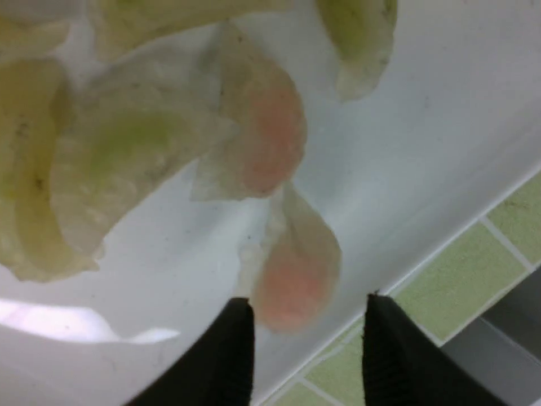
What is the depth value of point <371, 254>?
Around 16.8cm.
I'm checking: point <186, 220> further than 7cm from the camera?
Yes.
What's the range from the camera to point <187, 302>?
Around 16.7cm.
